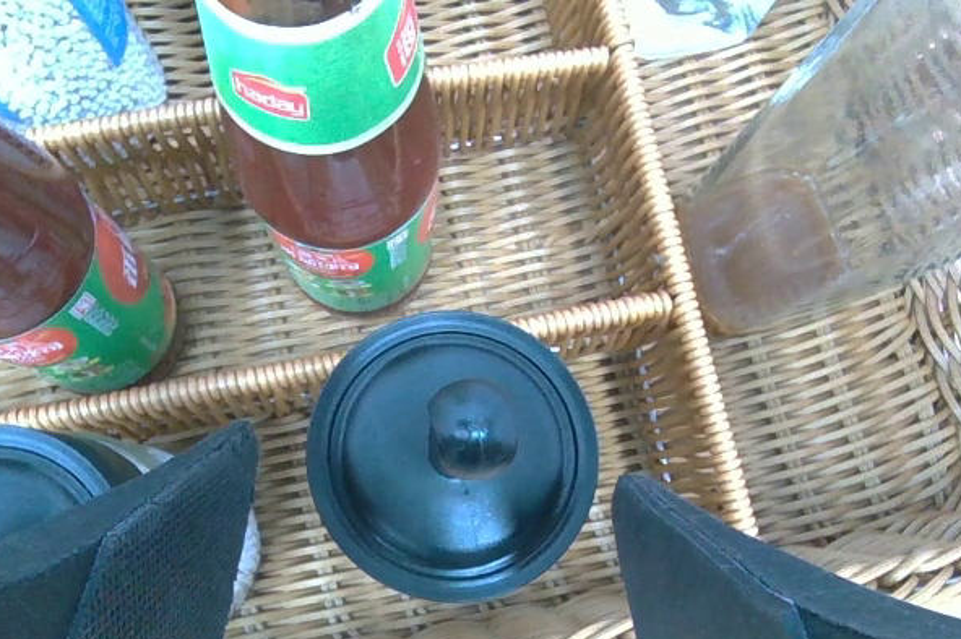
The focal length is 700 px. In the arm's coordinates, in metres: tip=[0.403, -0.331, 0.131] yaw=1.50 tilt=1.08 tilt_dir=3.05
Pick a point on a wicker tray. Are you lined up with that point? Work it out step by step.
Wicker tray: pixel (932, 510)
Going straight down, the gripper lands at: (432, 483)
Gap right in the picture ~ 0.185 m
Gap up in the picture ~ 0.002 m
Picture right, in the arm's axes = (cos(yaw), sin(yaw)) = (cos(1.50), sin(1.50)) = (0.071, 0.997)
Picture up, in the arm's axes = (-sin(yaw), cos(yaw)) = (-0.997, 0.071)
Move = gap right * picture right + gap up * picture up = 0.185 * (0.071, 0.997) + 0.002 * (-0.997, 0.071) = (0.011, 0.185) m
Goal = tip + move = (0.403, -0.331) + (0.011, 0.185) = (0.414, -0.146) m
Length of the move = sqrt(0.011**2 + 0.185**2) = 0.185 m
Lined up (within 0.02 m)? 0.185 >= 0.02, so no
